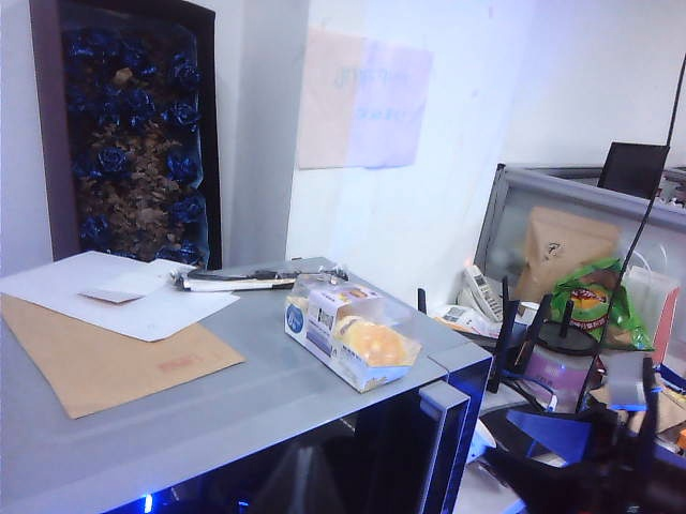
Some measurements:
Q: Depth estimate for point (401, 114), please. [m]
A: 0.905 m.
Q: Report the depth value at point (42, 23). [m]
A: 0.597 m.
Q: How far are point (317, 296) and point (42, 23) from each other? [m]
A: 0.500 m.
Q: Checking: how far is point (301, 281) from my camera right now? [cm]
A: 48.8 cm.
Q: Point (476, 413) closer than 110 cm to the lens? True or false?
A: True.
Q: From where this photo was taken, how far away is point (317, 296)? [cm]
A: 44.7 cm.
